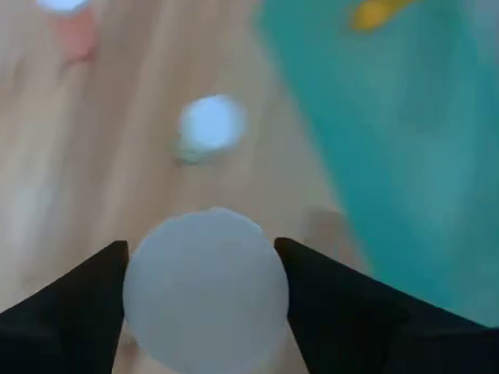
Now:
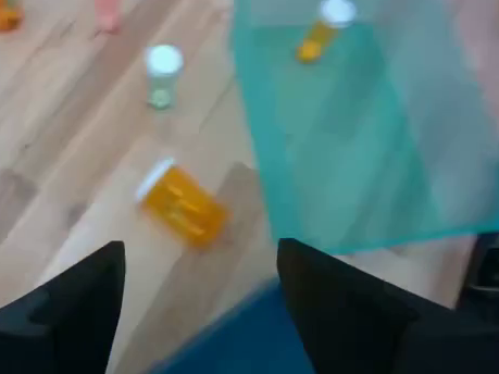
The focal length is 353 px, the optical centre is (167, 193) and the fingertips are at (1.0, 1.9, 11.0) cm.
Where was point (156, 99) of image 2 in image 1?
[186, 153]
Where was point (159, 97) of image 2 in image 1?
[190, 149]
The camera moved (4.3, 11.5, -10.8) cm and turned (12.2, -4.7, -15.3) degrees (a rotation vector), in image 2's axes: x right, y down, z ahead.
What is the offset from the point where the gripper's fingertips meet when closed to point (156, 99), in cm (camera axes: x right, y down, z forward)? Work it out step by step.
Same point in image 1: (186, 153)
Lens distortion: small
Corrected for the turn = (186, 153) rotated by (-12.2, 4.7, 15.3) degrees = (215, 238)
Shift in y = 238 - 99 = 139 px
Pixels from centre = 238 - 193 = 45 px
Depth = (focal length * move down - pixels from centre * move ahead) / shift = (353 * 11.5 - 45 * (-10.8)) / 139 = (4059.5 - (-486)) / 139 = 4545.5 / 139 = 32.7 cm
Right of the camera = (x - centre x) * depth / focal length = (156 - 167) * 32.7 / 353 = -1.0 cm
Down from the camera = (y - centre y) * depth / focal length = (99 - 193) * 32.7 / 353 = -8.7 cm
From the fingertips = (right, down, depth) - fingertips = (-1.0, -8.7, 32.7) - (1.0, 1.9, 11.0) = (-2.0, -10.6, 21.7) cm
Between the fingers? no
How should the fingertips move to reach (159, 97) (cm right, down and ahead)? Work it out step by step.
Same point in image 1: (190, 149)
Lens distortion: small
Corrected for the turn = (190, 149) rotated by (-12.2, 4.7, 15.3) degrees = (220, 235)
Shift in y = 235 - 97 = 138 px
Pixels from centre = 235 - 193 = 42 px
Depth = (focal length * move down - pixels from centre * move ahead) / shift = (353 * 11.5 - 42 * (-10.8)) / 138 = (4059.5 - (-453.6)) / 138 = 4513.1 / 138 = 32.7 cm
Right of the camera = (x - centre x) * depth / focal length = (159 - 167) * 32.7 / 353 = -0.7 cm
Down from the camera = (y - centre y) * depth / focal length = (97 - 193) * 32.7 / 353 = -8.9 cm
From the fingertips = (right, down, depth) - fingertips = (-0.7, -8.9, 32.7) - (1.0, 1.9, 11.0) = (-1.7, -10.8, 21.7) cm
Between the fingers? no
